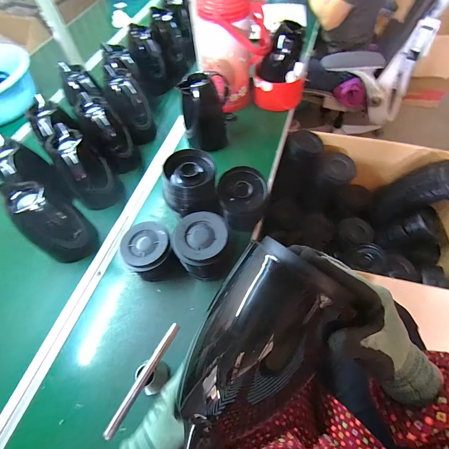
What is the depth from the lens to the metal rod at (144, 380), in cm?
47.9
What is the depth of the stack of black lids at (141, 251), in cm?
62.4
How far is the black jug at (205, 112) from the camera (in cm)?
79.0
